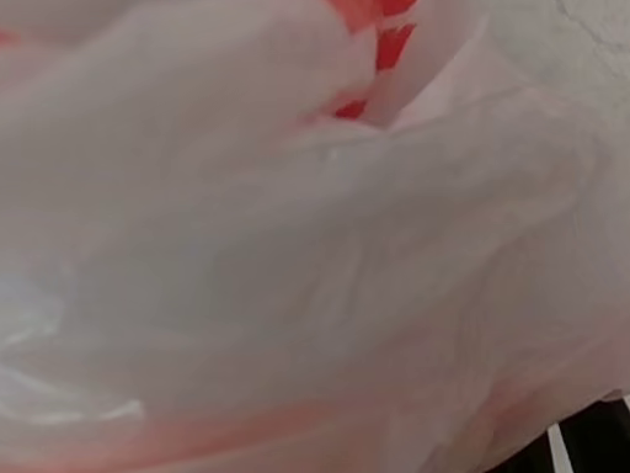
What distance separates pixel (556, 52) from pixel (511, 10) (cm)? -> It's about 2.3 cm.
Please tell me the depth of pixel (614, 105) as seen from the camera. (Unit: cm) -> 29.0 cm.
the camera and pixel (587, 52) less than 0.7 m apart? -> Yes.
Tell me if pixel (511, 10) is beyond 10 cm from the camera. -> Yes.
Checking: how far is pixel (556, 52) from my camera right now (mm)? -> I'd estimate 290 mm.
